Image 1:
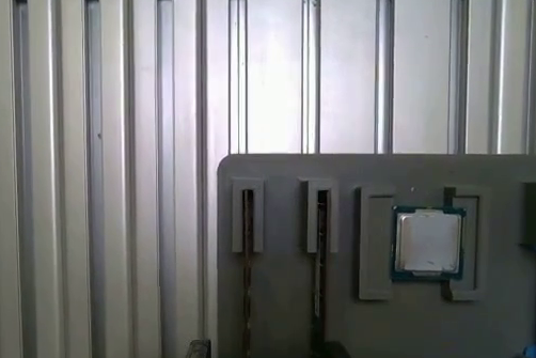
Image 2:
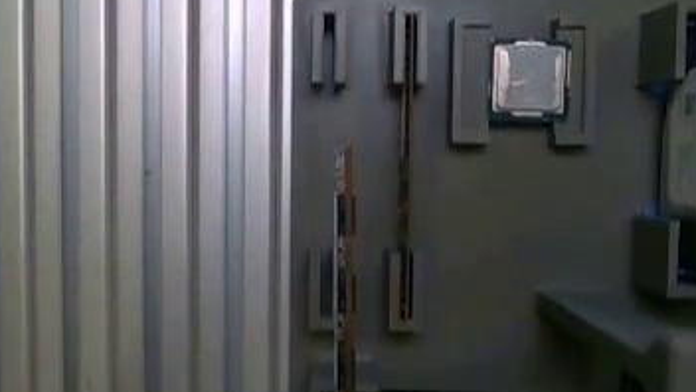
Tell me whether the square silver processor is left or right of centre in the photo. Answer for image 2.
right
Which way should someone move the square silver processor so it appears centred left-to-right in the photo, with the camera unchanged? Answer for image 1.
left
